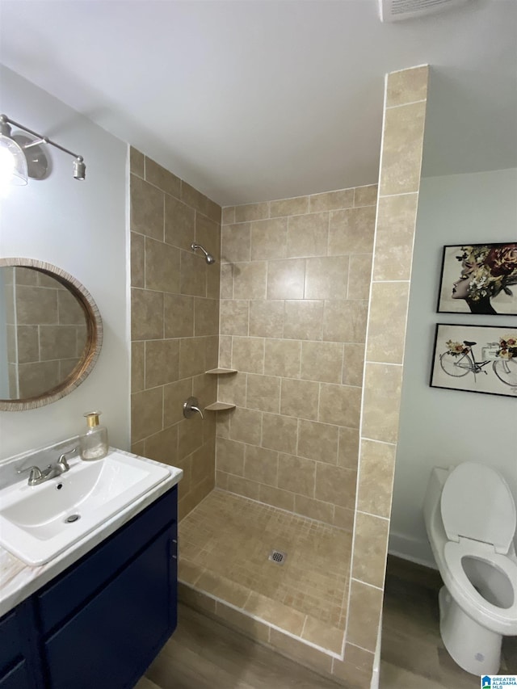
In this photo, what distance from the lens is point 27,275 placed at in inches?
41.7

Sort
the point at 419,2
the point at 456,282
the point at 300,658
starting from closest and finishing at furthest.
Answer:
the point at 419,2, the point at 300,658, the point at 456,282

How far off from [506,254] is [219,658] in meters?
2.51

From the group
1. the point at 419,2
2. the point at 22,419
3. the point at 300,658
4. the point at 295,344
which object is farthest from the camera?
the point at 295,344

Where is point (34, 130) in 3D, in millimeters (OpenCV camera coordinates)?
(-865, -826, 1054)

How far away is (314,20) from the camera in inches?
30.4

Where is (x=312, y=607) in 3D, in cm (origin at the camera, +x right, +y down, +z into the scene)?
(29, 141, 146)

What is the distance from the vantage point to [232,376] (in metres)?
2.25

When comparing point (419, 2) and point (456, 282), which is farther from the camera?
point (456, 282)

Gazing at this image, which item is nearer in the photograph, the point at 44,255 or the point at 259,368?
the point at 44,255

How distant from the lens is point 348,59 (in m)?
0.89

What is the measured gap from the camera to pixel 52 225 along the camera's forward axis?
1.12m

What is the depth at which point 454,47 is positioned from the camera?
0.84m

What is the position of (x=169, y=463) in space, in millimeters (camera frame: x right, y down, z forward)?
(-591, 786, 1809)

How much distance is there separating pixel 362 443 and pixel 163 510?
86cm

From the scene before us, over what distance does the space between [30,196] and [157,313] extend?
75 cm

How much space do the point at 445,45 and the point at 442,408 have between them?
1.65 metres

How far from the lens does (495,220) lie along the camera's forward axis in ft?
4.99

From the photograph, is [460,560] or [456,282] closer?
[460,560]

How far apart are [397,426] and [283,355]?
3.69 ft

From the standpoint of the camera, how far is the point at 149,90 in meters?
1.04

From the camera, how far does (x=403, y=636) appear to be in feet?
4.58

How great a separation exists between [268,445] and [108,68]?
7.26 feet
